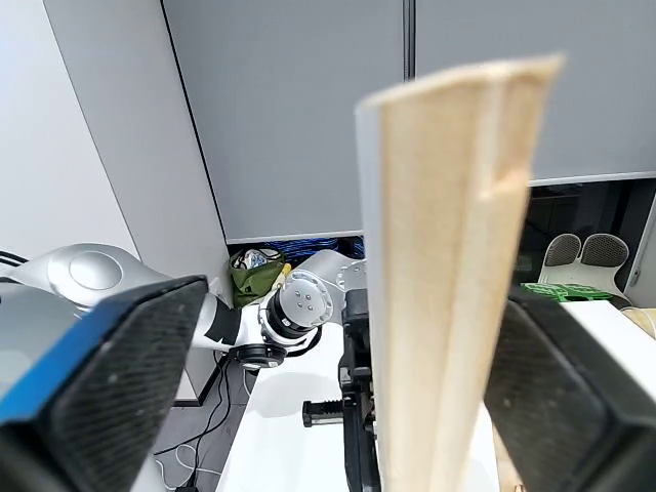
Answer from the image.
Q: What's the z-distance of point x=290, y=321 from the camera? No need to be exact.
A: about 0.37 metres
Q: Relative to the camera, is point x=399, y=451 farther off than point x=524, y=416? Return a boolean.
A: true
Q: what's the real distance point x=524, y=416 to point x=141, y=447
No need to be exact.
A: about 0.08 metres
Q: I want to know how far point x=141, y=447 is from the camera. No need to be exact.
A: about 0.07 metres
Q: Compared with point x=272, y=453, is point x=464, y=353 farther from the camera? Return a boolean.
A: false
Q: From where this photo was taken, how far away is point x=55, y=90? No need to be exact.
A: about 0.76 metres
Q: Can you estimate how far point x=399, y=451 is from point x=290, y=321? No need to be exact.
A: about 0.29 metres
